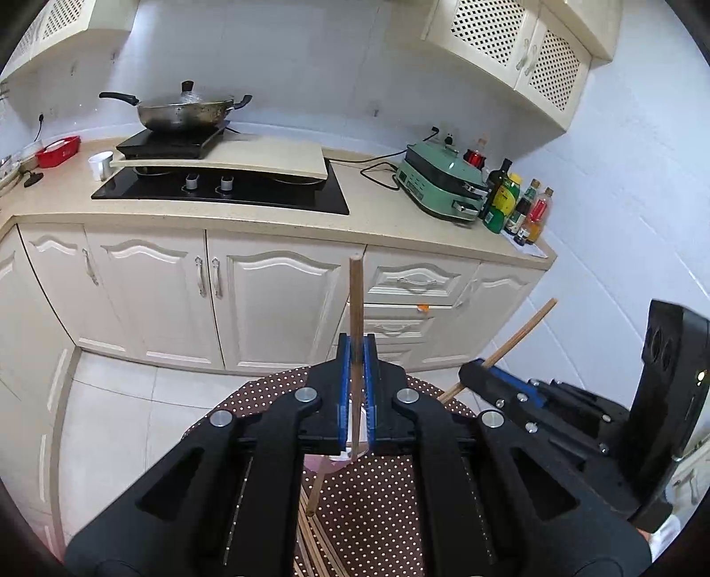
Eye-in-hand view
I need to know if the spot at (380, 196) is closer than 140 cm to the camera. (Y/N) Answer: Y
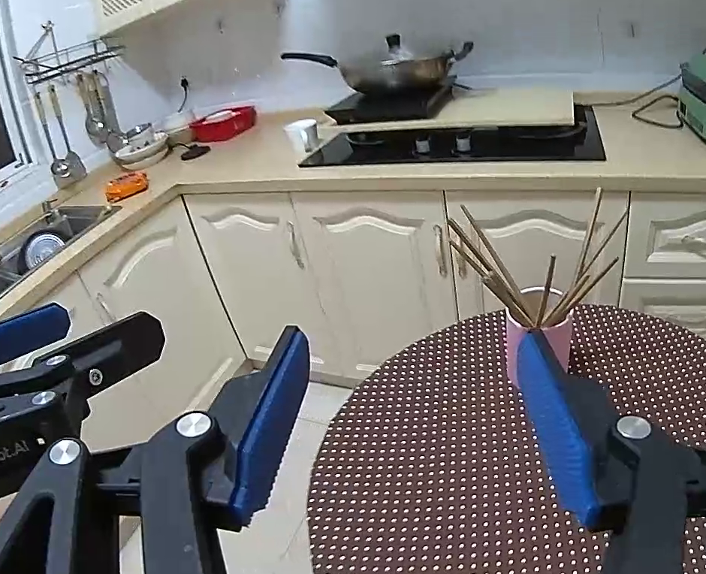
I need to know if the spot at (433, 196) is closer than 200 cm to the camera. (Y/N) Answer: Y
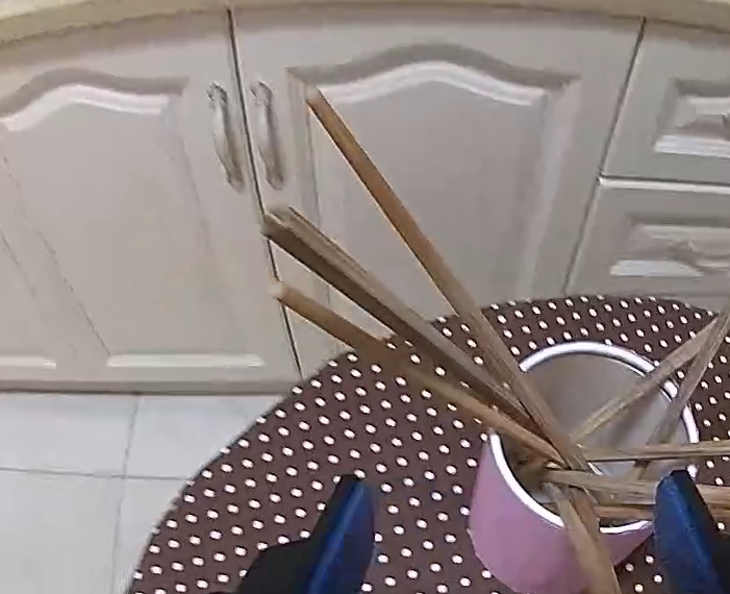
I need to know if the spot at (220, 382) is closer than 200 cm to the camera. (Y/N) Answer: Y
